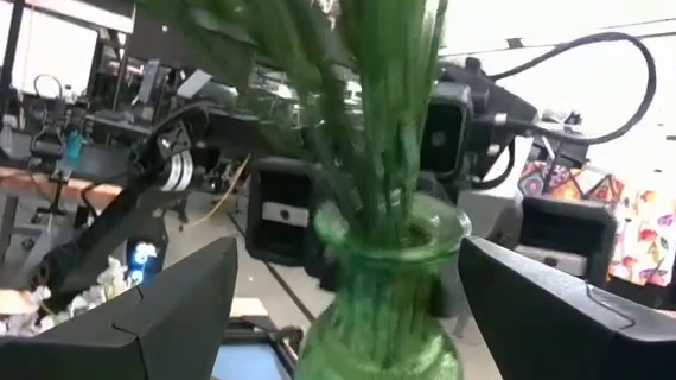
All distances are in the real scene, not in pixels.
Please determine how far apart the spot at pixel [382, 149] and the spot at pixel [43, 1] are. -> It comes to 414 centimetres.
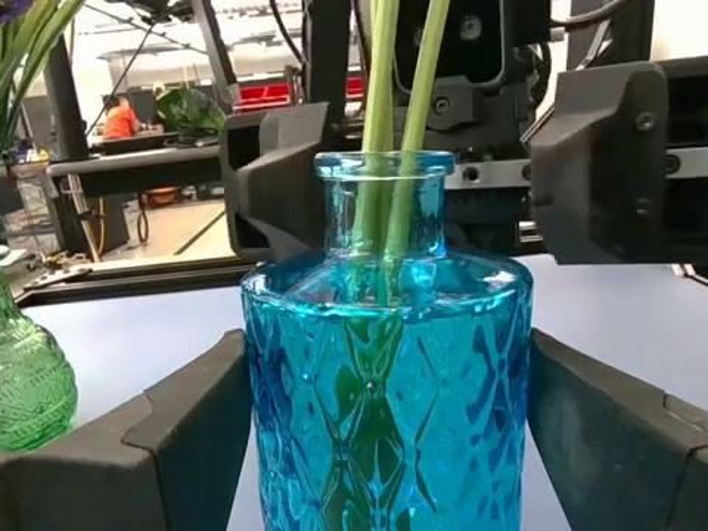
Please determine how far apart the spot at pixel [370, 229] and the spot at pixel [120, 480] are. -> It comes to 6 centimetres.
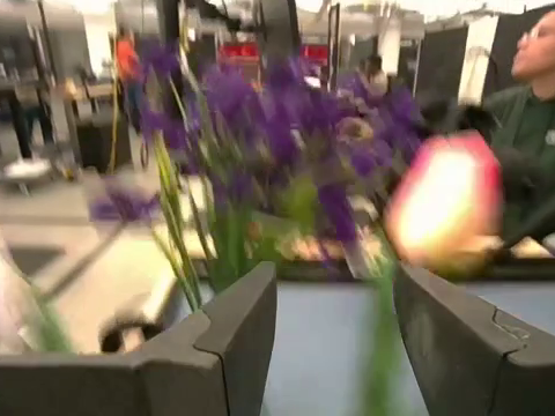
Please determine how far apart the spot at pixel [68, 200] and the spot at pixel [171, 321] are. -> It comes to 333 centimetres.
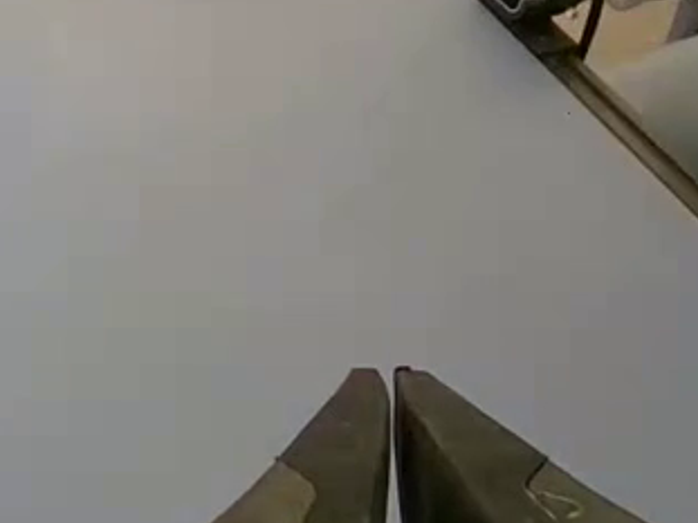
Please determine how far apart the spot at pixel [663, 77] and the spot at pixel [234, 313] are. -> It comes to 64 centimetres.
